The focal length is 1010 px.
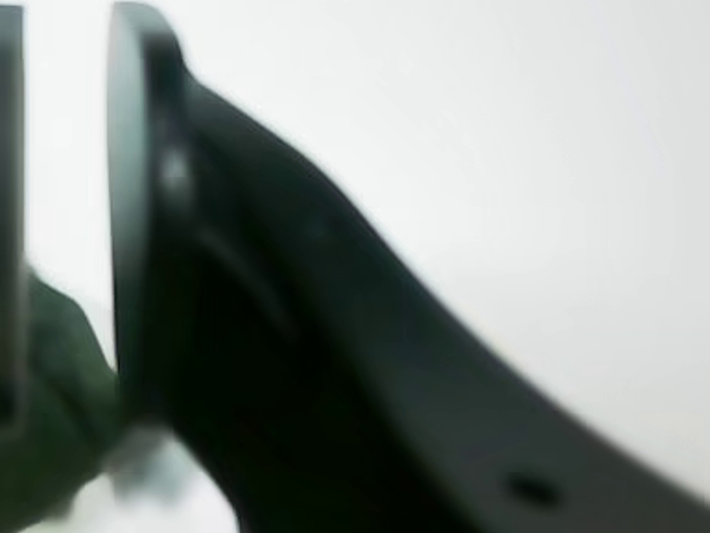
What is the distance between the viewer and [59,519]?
20.8 centimetres

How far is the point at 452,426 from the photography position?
0.215 feet

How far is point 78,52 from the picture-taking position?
0.671 feet

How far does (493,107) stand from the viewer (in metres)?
0.229

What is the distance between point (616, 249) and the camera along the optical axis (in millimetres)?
237

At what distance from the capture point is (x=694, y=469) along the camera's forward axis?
24.3cm

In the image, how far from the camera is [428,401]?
0.067 metres

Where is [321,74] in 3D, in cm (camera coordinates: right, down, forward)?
(-0.8, -4.1, 21.9)

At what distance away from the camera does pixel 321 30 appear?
218 mm

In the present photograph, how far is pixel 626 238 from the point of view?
23.7 cm
